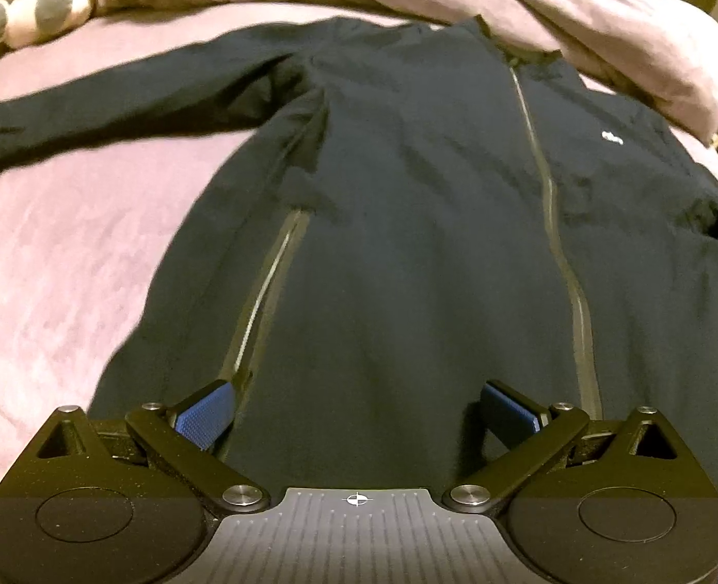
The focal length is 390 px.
How far is the spot at pixel [526, 118] away from the spot at pixel [450, 82], in cm?
Answer:
Close to 8.5 cm.
How far is it from the spot at pixel [622, 383] over to the spot at pixel [259, 134], in cm?
Answer:
Best guess: 26.0 cm.
Is the spot at pixel [450, 82] less than 66 cm out from the lens? (Y/N)
Answer:
Y
What's the depth to the spot at pixel [526, 118], in cm?
Answer:
Estimated at 33.7 cm.
Is it more than 10 cm from the camera to the spot at pixel [622, 383]? (Y/N)
Answer:
Y
From this vantage point, how far off is the spot at pixel [164, 39], in cm?
Answer:
It's 41.1 cm away.
What's the range from the camera to the spot at pixel [137, 201], in cm?
Answer:
I'd say 23.2 cm.
Is the spot at pixel [259, 134] nearer than 11 cm to the camera or not? (Y/N)
Answer:
N
